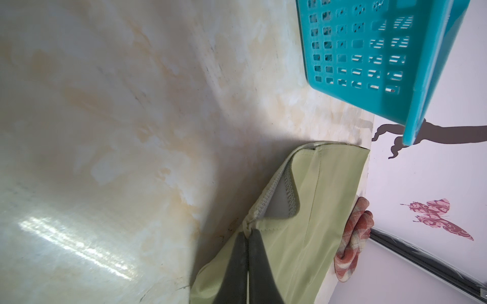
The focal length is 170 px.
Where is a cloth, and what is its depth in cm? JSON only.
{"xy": [359, 225], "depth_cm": 54.6}
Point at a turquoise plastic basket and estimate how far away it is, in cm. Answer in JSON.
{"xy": [376, 46], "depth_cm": 12.0}
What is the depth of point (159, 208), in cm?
11.8
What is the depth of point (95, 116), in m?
0.085
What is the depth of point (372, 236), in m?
0.852
